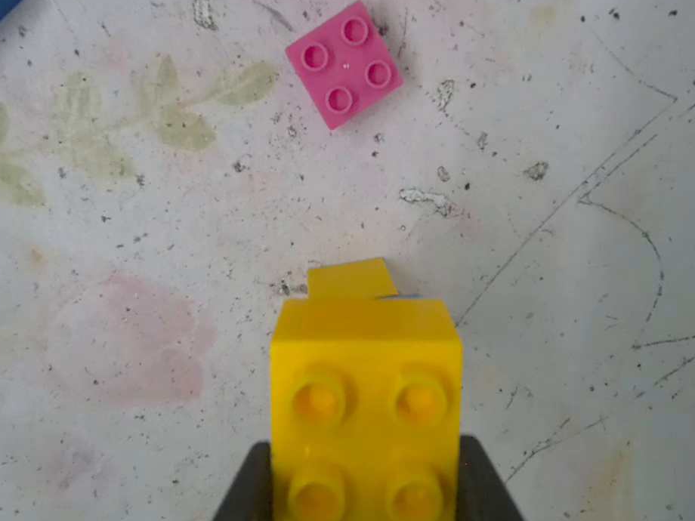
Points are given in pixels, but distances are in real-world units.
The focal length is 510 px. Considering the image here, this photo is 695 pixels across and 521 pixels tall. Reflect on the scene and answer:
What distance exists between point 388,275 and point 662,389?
0.147 m

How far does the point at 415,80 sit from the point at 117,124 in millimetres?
116

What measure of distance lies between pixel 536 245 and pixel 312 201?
3.86 inches

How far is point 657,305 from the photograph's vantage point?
0.233 meters

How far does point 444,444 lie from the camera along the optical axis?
0.090m

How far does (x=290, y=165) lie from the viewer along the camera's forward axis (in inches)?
7.87

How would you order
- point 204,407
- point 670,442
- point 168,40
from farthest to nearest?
point 670,442 → point 204,407 → point 168,40

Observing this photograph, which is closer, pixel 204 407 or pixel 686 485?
pixel 204 407

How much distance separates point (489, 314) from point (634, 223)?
2.89 inches

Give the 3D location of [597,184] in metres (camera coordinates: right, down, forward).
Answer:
(0.107, -0.031, 0.213)

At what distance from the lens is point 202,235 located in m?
0.205

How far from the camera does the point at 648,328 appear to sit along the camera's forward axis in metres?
0.236

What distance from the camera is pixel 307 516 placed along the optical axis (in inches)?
3.54

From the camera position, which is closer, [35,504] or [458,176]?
[458,176]

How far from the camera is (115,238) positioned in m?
0.203

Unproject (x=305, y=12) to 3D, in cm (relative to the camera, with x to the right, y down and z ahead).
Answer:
(-1.6, -8.9, 18.3)

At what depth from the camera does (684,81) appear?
20.3cm

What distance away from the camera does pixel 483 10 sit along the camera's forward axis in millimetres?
188

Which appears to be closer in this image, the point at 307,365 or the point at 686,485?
the point at 307,365

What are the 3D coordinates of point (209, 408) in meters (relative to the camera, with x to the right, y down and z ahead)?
(-0.058, 0.056, 0.228)

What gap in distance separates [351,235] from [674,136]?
14.4 centimetres

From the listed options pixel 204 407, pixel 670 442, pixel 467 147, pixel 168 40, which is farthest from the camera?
pixel 670 442

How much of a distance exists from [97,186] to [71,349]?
6.4 cm
